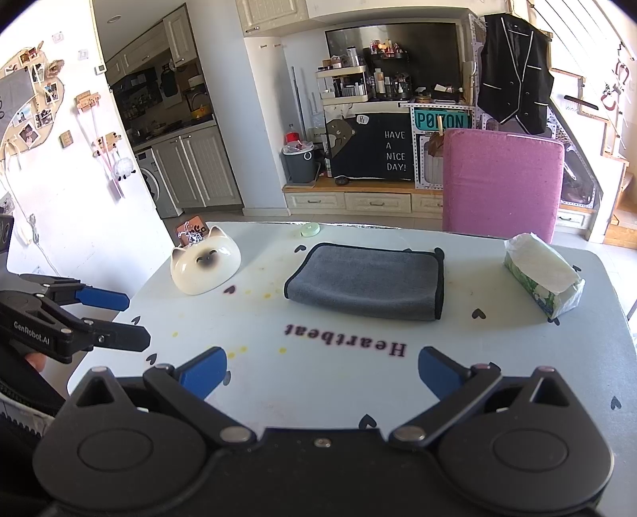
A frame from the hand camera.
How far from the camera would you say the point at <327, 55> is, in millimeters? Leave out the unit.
1808
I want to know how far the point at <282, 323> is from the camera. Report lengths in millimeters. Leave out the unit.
552
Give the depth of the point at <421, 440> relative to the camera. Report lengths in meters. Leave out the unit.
0.055
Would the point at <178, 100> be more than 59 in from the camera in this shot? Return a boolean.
True
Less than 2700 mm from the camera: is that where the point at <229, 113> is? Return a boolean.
True
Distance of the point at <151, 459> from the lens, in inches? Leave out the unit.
1.8
